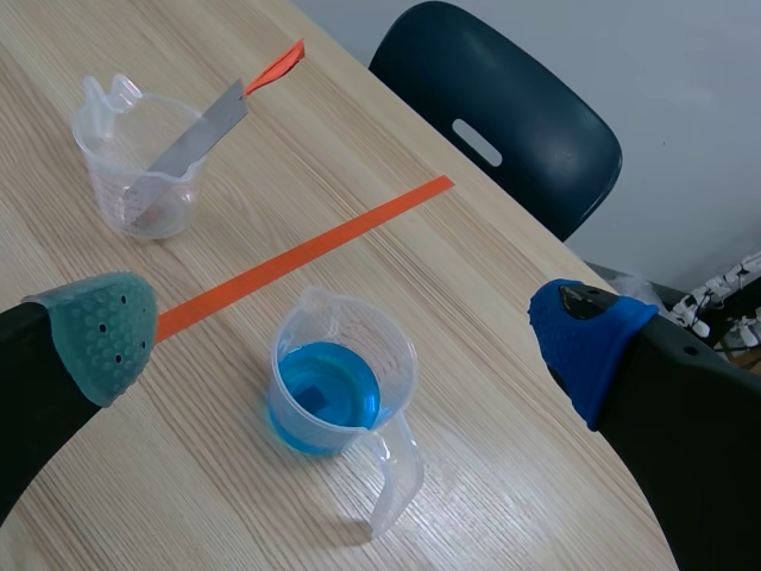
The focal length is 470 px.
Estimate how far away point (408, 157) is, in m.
0.58
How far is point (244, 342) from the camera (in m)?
0.37
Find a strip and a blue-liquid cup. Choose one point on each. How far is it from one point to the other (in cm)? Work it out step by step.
Strip: at (175, 320), depth: about 35.6 cm
Blue-liquid cup: at (341, 332), depth: about 33.4 cm
Gap across the image: about 13.1 cm
Depth gap = 35.6 - 33.4 = 2.2 cm
Distance = sqrt(gap across the image^2 + depth gap^2) = sqrt(13.1^2 + 2.2^2) = 13.3 cm
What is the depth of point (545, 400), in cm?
43.8
